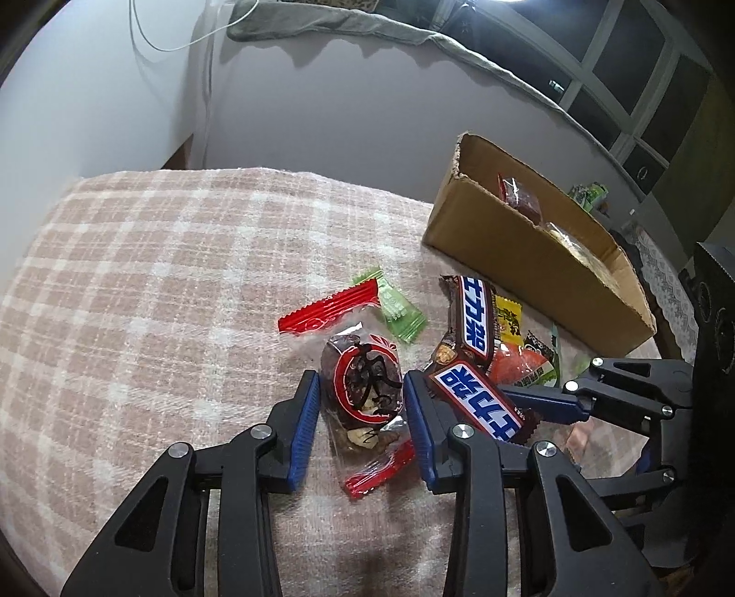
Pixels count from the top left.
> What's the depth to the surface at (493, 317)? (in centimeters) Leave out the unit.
15.9
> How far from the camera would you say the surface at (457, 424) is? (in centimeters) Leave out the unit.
8.1
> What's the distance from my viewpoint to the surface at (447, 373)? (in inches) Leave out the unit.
4.9
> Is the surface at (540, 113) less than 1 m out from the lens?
yes
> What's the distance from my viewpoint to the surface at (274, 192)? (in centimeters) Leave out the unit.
19.8
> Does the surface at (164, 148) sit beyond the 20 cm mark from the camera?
yes
